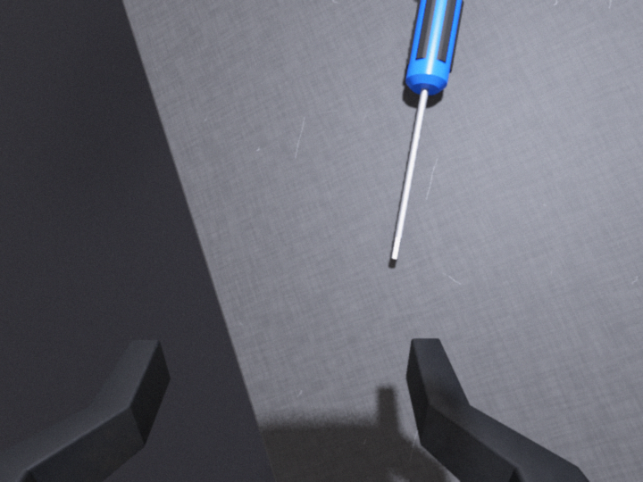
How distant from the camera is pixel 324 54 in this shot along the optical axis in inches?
8.78

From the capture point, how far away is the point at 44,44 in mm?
1469

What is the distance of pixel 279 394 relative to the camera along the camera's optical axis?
0.214 metres

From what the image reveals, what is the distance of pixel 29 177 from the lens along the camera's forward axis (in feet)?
4.711

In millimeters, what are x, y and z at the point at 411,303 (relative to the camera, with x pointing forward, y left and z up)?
(200, -43, -30)

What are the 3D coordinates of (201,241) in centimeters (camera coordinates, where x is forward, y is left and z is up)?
(23.3, 6.7, 0.0)

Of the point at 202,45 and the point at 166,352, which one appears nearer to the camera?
the point at 202,45

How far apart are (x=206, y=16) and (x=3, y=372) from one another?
1.624 m

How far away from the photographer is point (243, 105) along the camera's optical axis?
0.766 feet

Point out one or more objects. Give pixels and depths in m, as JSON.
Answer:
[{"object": "screwdriver", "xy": [428, 76], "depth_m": 0.188}]

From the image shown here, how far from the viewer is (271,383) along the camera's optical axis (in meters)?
0.216

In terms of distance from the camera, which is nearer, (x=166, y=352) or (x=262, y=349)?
(x=262, y=349)

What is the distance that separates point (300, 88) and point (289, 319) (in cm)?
12.3

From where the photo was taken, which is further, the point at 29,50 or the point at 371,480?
the point at 29,50

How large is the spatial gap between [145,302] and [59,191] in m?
0.504

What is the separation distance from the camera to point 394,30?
214mm

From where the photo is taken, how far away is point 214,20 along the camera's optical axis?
24.3cm

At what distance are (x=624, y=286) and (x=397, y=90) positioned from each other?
13.6 centimetres
